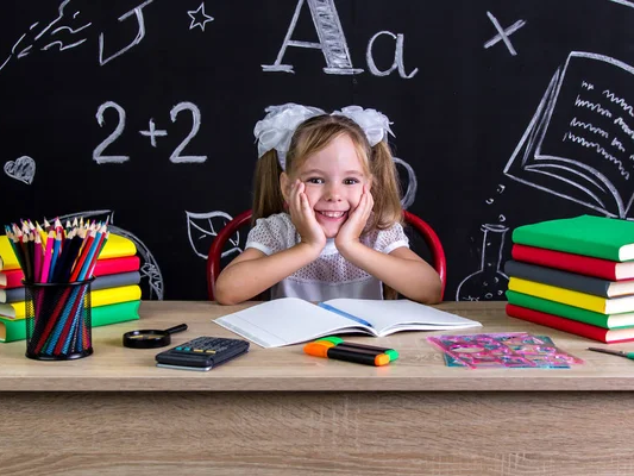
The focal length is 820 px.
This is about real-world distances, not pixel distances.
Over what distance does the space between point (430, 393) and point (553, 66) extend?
1.87m

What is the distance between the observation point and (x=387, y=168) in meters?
2.15

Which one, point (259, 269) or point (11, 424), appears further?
point (259, 269)

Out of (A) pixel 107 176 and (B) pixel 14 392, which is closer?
(B) pixel 14 392

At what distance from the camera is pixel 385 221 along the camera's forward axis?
2.13m

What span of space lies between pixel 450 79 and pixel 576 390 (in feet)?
5.71

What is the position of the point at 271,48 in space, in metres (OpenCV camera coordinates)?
(-0.15, -0.62, 2.67)

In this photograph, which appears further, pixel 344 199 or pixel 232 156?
pixel 232 156

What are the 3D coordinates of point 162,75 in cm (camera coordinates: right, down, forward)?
(-51, -53, 267)

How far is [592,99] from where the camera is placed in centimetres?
270

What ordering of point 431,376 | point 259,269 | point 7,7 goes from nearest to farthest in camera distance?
point 431,376, point 259,269, point 7,7

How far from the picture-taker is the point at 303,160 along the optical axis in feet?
6.29

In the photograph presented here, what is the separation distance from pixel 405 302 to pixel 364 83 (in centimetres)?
124

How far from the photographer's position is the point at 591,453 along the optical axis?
3.70ft

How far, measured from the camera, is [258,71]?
2.68 m

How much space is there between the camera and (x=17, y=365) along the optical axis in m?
1.16

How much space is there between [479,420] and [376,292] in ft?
3.27

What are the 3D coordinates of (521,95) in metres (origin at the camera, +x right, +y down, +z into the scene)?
(0.68, -0.47, 2.70)

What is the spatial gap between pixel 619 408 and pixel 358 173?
939 mm

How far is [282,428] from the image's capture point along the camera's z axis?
3.69 ft

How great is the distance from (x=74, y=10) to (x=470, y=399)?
206 centimetres

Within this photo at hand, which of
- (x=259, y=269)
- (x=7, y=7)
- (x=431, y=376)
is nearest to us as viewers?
(x=431, y=376)

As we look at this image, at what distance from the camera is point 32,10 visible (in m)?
2.65
